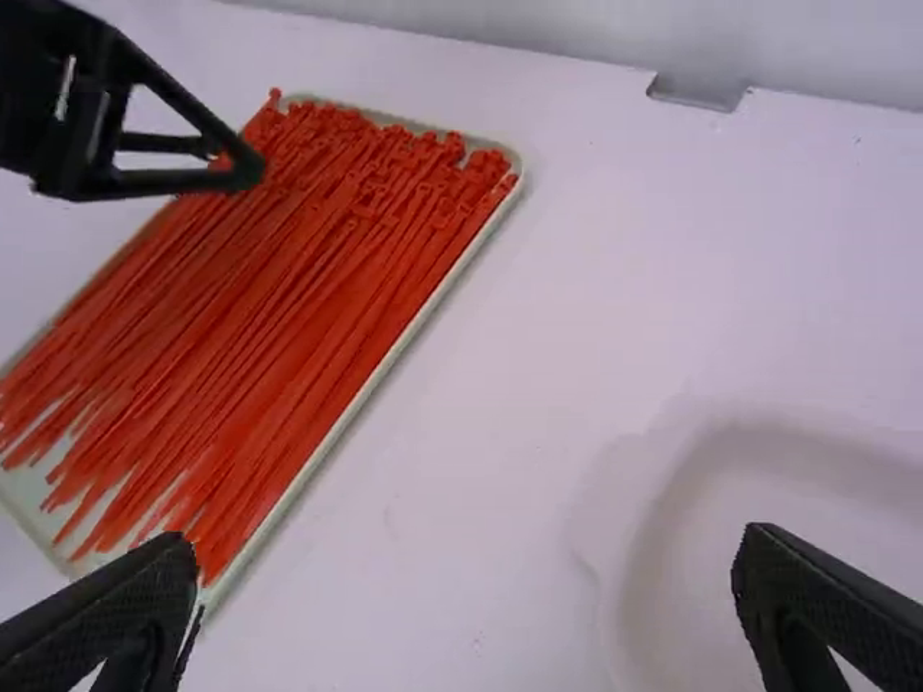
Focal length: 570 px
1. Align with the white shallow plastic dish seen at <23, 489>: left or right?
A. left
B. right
A
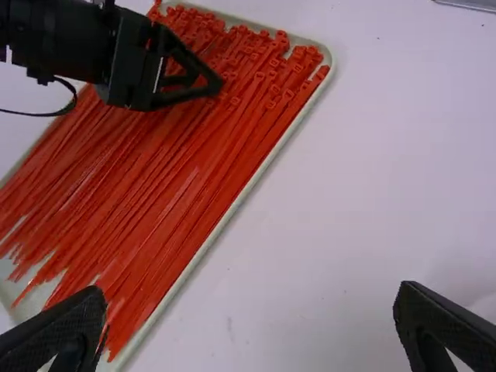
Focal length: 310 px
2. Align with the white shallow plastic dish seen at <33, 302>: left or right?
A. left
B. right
A
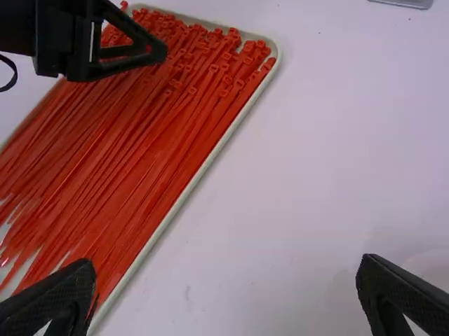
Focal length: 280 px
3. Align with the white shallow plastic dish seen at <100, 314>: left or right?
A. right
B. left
B
